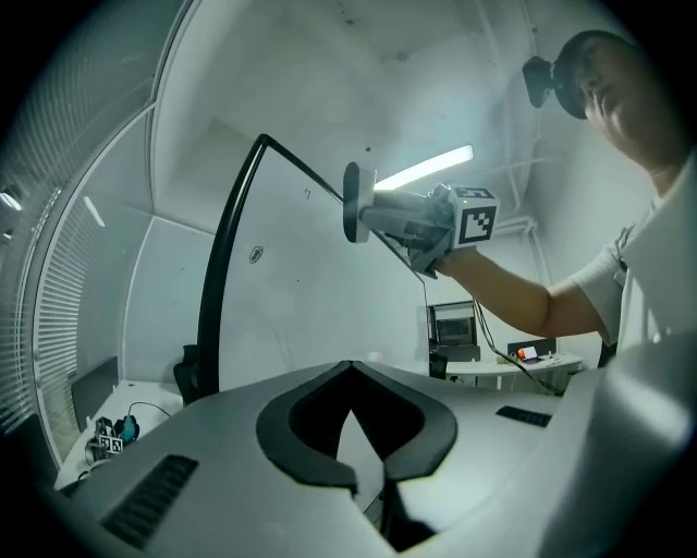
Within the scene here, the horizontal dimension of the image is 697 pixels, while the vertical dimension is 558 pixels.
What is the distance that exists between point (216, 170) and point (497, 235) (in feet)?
14.783

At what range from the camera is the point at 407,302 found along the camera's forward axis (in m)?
0.719

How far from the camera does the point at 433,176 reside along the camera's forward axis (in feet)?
5.764

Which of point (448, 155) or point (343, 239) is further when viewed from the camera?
point (448, 155)

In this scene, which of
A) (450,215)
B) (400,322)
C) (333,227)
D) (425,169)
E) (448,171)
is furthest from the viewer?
(448,171)

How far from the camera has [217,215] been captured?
1.627 m

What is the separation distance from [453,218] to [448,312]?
10.572 feet

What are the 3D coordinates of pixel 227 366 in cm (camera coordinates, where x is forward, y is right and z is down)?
(13.6, -12.6, 9.1)

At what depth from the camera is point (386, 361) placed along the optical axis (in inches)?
17.40

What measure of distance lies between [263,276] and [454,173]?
2.448 m

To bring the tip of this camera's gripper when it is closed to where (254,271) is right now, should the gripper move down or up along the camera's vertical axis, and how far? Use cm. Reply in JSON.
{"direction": "up", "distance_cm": 6.2}

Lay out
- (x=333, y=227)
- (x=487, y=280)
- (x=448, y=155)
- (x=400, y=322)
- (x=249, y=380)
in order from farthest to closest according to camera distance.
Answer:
1. (x=448, y=155)
2. (x=400, y=322)
3. (x=333, y=227)
4. (x=487, y=280)
5. (x=249, y=380)

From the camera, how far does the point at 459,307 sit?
269.4 cm

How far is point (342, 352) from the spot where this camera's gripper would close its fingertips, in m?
0.205

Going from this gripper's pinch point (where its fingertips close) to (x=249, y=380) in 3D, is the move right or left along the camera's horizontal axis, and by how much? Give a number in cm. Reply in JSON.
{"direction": "left", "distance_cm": 11.9}

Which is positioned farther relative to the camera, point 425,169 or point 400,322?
point 425,169

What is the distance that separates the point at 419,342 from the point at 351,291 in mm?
683

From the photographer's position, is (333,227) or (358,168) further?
(333,227)

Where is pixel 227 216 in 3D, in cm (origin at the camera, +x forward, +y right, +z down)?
(16.1, -14.3, -7.4)

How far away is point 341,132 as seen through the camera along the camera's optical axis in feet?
5.845

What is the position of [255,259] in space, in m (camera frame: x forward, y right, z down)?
(0.188, -0.116, -0.024)

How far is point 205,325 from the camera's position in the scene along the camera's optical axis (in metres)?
0.128

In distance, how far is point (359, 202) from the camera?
201 mm

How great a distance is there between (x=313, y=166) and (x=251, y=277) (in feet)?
9.285

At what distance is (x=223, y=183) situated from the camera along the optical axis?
65.00 inches

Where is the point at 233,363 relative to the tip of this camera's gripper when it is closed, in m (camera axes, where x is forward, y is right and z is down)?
(0.033, -0.130, 0.036)

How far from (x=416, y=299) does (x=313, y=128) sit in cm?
244.0
